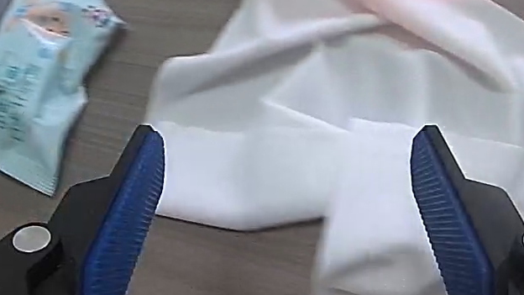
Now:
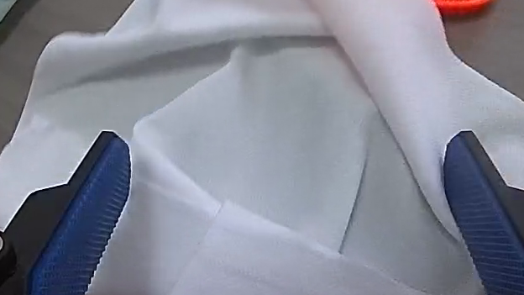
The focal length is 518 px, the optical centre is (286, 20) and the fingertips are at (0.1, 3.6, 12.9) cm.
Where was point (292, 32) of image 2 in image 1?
[358, 27]
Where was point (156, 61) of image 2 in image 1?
[258, 65]
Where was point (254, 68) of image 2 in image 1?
[333, 56]
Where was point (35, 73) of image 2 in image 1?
[152, 89]
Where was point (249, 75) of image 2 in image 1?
[331, 61]
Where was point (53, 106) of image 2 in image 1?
[174, 111]
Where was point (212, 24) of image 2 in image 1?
[302, 30]
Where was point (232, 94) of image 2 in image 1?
[323, 74]
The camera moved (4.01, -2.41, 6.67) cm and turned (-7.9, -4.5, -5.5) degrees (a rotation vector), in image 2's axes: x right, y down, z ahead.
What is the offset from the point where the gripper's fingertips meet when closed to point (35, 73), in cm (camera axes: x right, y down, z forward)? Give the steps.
Match in image 1: (152, 89)
Lens distortion: too large to triangulate
Depth ≈ 16.3 cm
Right of the camera ≈ -8.6 cm
Down from the camera ≈ 1.8 cm
From the fingertips = (right, down, depth) − fingertips = (-8.6, 1.8, 16.3) − (0.1, 3.6, 12.9) = (-8.7, -1.8, 3.4) cm
Between the fingers? no
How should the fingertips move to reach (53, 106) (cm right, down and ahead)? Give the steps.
Match in image 1: (174, 111)
Lens distortion: too large to triangulate
Depth ≈ 15.9 cm
Right of the camera ≈ -7.8 cm
Down from the camera ≈ 2.9 cm
From the fingertips = (right, down, depth) − fingertips = (-7.8, 2.9, 15.9) − (0.1, 3.6, 12.9) = (-7.9, -0.7, 3.0) cm
Between the fingers? no
